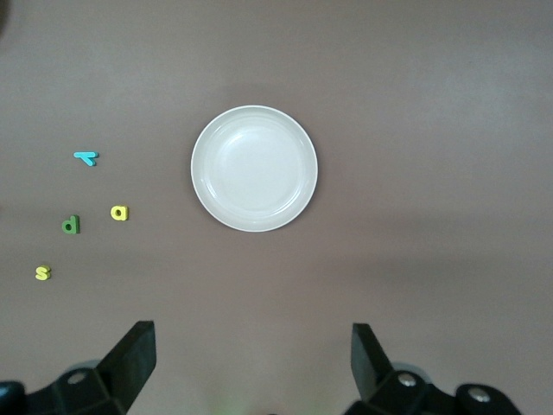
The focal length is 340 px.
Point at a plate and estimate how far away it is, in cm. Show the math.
Position in the image: (254, 157)
Endpoints: (191, 168), (317, 168)
Size in the image = 317 - 191 = 126 px
True size: about 19.8 cm
Distance = focal length * true size / size in the image = 340 * 19.8 / 126 = 53.4 cm
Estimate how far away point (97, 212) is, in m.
0.566
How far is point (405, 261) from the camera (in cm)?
57.9
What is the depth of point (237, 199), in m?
0.554
